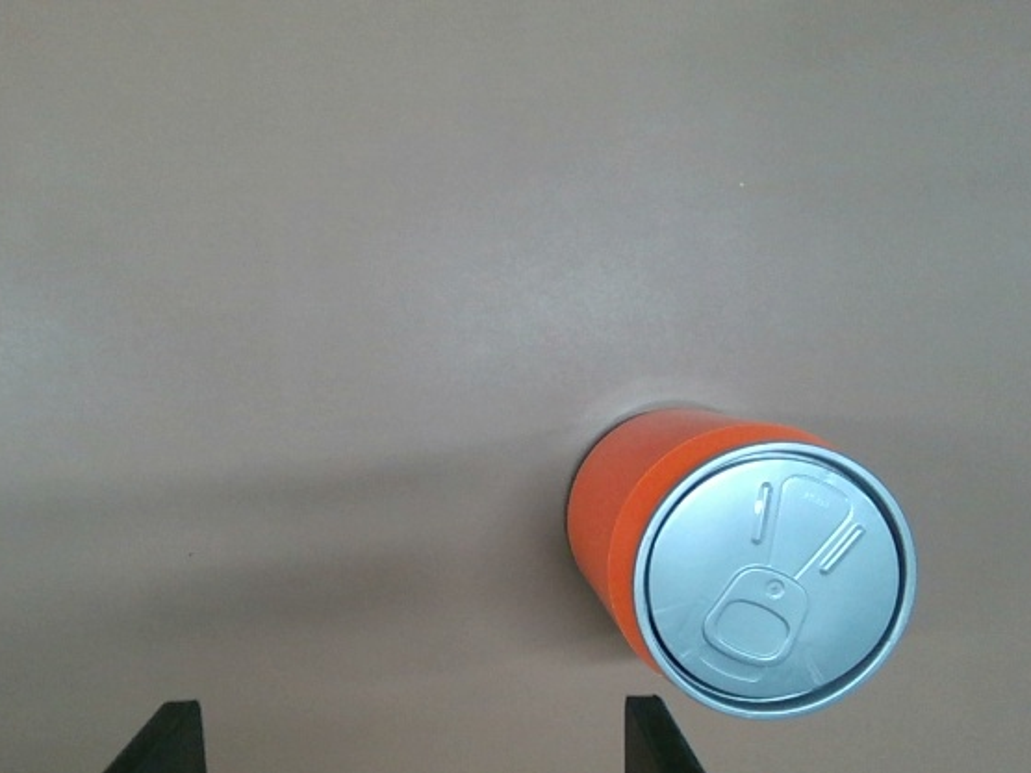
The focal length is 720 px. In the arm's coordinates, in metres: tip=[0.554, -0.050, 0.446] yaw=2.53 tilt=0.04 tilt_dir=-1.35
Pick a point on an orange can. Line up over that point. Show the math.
Orange can: at (735, 555)
Where the gripper would land: (459, 469)
Offset right in the picture ≈ 0.163 m
Offset up in the picture ≈ -0.027 m
Picture right, in the arm's axes = (cos(yaw), sin(yaw)) = (cos(2.53), sin(2.53)) = (-0.819, 0.574)
Picture up, in the arm's axes = (-sin(yaw), cos(yaw)) = (-0.574, -0.819)
Move = offset right · picture right + offset up · picture up = 0.163 · (-0.819, 0.574) + (-0.027) · (-0.574, -0.819) = (-0.118, 0.116) m
Target = tip + move = (0.554, -0.050) + (-0.118, 0.116) = (0.436, 0.066) m
Distance to move = √((-0.118)² + 0.116²) = 0.165 m
Already lined up (within 0.02 m)? 0.165 ≥ 0.02, so no
